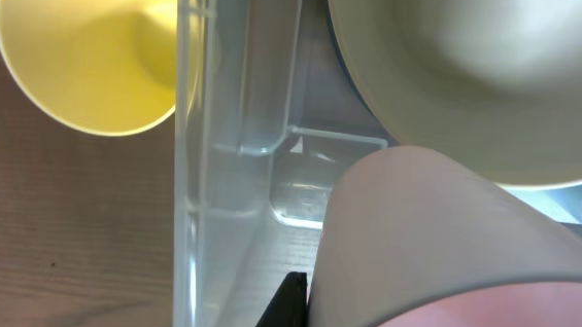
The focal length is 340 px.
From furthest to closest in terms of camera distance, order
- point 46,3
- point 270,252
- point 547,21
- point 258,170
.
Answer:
point 270,252 → point 258,170 → point 547,21 → point 46,3

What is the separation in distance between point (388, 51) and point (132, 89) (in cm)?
14.0

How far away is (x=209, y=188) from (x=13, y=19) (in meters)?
0.137

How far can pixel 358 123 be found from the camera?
221mm

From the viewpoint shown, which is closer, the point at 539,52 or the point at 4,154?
the point at 539,52

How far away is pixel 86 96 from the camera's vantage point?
154 millimetres

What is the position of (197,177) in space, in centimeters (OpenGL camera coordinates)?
(-6.5, -1.0, -23.6)

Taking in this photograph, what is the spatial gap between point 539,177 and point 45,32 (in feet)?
0.706

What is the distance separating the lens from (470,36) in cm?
18.4

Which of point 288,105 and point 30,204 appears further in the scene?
point 30,204

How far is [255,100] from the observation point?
21.9 centimetres

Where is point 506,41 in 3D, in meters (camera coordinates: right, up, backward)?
(0.119, 0.068, -0.180)

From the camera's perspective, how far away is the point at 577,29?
0.163 m

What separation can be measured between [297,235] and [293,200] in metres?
0.029

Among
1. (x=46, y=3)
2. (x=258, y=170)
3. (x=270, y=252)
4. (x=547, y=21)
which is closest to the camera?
(x=46, y=3)

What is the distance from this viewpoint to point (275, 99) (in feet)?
0.717

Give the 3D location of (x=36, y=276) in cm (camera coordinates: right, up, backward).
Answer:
(-19.9, -8.9, -26.6)

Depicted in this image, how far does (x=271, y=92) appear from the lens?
0.713 feet

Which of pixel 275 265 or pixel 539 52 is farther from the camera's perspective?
pixel 275 265

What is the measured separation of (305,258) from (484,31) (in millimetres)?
190

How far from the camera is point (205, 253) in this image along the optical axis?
0.255 m

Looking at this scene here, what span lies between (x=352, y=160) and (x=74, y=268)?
0.229 metres

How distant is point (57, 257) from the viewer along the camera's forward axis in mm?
261
